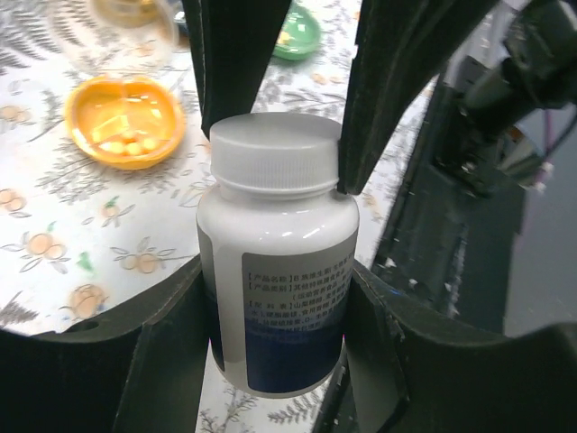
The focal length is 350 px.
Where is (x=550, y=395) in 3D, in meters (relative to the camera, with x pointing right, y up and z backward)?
(0.027, -0.018, -0.035)

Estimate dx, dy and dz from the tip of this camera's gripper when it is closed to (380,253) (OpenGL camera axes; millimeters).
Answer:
(81, -9, -137)

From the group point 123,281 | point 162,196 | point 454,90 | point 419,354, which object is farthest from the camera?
point 454,90

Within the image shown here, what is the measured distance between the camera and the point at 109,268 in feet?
0.695

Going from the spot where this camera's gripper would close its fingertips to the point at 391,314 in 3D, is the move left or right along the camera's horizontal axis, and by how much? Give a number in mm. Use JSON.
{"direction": "right", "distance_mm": 27}

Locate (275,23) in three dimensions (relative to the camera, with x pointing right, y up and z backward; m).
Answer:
(-0.002, 0.060, -0.108)

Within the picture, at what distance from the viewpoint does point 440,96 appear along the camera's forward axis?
0.394 metres

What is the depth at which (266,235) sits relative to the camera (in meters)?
0.090

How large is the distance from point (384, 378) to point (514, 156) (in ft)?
1.349

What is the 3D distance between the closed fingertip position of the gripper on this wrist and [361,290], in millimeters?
52

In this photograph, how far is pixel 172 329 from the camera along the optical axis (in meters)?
0.090

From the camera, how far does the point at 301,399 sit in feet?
0.719

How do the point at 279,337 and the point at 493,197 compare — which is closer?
the point at 279,337

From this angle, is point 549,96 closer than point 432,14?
No

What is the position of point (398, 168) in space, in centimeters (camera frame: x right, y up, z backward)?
(10.9, 4.8, -32.8)

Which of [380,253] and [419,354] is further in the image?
[380,253]

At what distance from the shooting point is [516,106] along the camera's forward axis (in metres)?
0.343

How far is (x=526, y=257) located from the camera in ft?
1.121

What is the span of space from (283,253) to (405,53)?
0.177ft

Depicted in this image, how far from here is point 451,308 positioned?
0.936 feet

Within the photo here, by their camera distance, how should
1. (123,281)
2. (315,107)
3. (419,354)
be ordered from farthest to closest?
(315,107), (123,281), (419,354)

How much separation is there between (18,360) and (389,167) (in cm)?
31.8

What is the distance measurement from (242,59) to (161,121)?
0.170 m

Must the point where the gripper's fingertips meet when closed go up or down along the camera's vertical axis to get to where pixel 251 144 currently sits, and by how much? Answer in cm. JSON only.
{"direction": "up", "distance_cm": 3.6}

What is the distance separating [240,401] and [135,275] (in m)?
0.098

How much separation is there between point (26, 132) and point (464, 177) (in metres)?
0.369

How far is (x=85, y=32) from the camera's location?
0.271m
